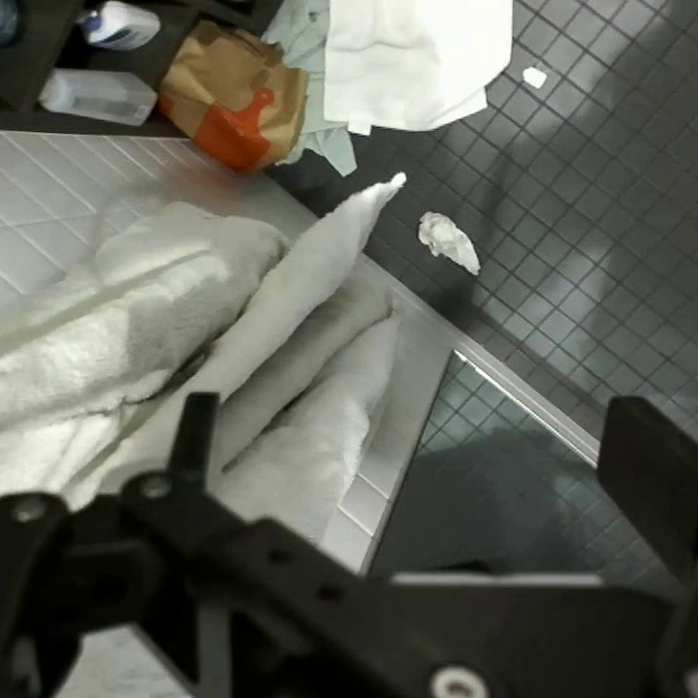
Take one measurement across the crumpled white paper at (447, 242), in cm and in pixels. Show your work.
Actual span ≈ 16.2 cm
Edge pixels: (421, 216), (478, 273)
Span in the image = √((478 - 421)² + (273 - 216)²) = 81 px
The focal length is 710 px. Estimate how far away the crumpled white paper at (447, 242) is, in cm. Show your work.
Distance from the camera = focal length × actual span / span in the image = 710 × 16.2 / 81 = 142.0 cm
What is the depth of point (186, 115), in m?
1.173
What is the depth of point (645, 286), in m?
1.341
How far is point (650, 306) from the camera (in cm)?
134.7
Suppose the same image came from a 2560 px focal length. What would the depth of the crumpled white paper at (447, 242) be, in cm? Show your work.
Distance from the camera = focal length × actual span / span in the image = 2560 × 16.2 / 81 = 512.0 cm
